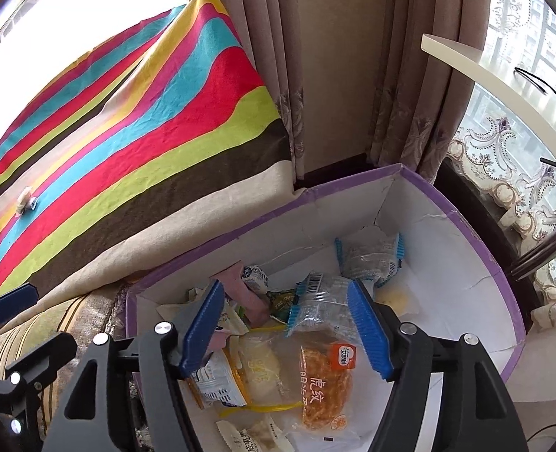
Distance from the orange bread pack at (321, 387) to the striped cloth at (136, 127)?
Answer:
38.6 centimeters
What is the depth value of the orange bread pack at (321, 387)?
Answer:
16.7 centimeters
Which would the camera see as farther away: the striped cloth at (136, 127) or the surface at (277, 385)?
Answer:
the striped cloth at (136, 127)
